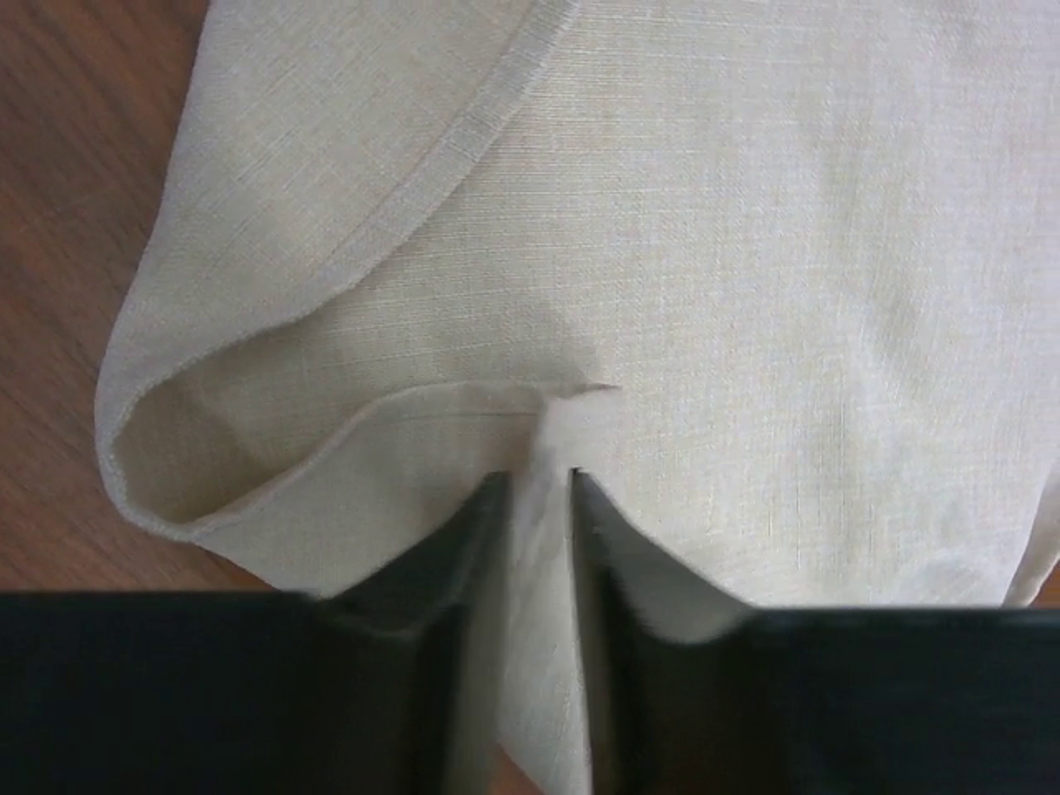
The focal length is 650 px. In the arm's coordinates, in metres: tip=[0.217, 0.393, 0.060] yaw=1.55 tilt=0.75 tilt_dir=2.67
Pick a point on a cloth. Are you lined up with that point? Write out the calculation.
Cloth: at (713, 255)
Going straight down, the gripper lands at: (480, 438)
Gap right in the picture ≈ 0.075 m
Gap up in the picture ≈ 0.053 m
Picture right, in the arm's axes = (cos(yaw), sin(yaw)) = (cos(1.55), sin(1.55)) = (0.021, 1.000)
Picture up, in the arm's axes = (-sin(yaw), cos(yaw)) = (-1.000, 0.021)
Move = gap right × picture right + gap up × picture up = 0.075 × (0.021, 1.000) + 0.053 × (-1.000, 0.021) = (-0.051, 0.076) m
Goal = tip + move = (0.217, 0.393) + (-0.051, 0.076) = (0.166, 0.469) m
Distance to move = √((-0.051)² + 0.076²) = 0.092 m
Lined up (within 0.02 m)? 0.092 ≥ 0.02, so no
